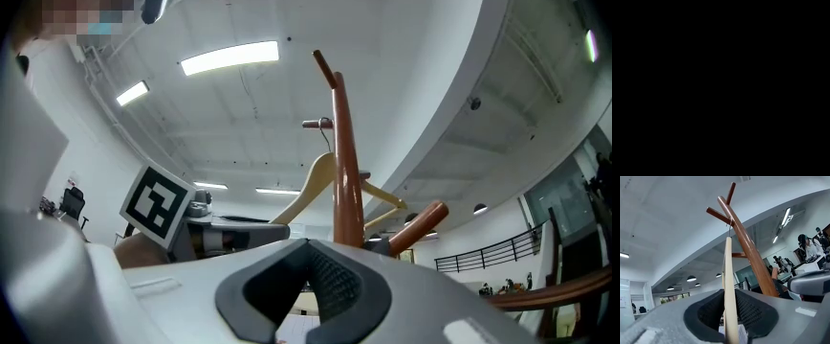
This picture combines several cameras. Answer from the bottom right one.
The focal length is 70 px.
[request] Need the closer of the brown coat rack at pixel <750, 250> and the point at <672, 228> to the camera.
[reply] the brown coat rack at pixel <750, 250>
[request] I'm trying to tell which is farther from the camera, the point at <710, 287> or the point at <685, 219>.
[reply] the point at <710, 287>
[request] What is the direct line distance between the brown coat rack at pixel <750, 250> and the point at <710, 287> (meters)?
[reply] 6.43 metres
